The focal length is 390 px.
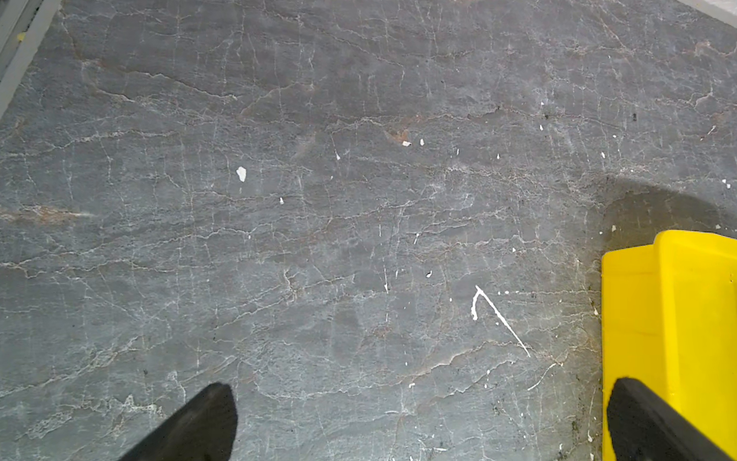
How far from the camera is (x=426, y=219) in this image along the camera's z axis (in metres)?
0.315

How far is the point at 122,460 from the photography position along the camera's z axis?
0.080m

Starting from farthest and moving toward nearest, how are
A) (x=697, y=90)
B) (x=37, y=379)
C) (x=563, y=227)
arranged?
(x=697, y=90), (x=563, y=227), (x=37, y=379)

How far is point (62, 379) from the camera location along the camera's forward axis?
0.269 metres

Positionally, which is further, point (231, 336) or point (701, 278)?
point (701, 278)

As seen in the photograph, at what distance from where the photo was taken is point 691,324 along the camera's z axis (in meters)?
0.337

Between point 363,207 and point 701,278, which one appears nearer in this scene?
point 363,207

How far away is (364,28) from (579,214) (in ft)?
0.822

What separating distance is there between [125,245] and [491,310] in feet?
0.869

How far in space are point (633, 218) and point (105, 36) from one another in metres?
0.463

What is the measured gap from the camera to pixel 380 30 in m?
0.331

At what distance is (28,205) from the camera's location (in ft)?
0.912

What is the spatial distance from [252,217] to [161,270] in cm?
6.4

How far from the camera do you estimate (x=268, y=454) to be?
27.9 centimetres

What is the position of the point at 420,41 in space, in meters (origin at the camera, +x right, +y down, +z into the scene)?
(0.048, -0.161, 0.336)

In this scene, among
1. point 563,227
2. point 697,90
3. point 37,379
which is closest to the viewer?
point 37,379

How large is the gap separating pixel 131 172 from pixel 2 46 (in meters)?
0.123

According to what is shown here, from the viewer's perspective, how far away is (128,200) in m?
0.286

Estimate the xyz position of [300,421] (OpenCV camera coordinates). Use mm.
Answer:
(-43, 118, 284)

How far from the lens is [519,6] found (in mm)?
359

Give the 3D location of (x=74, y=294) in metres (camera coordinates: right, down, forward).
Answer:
(-0.179, 0.035, 0.275)

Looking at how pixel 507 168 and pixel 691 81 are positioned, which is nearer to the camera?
pixel 507 168

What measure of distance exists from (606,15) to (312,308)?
415 millimetres
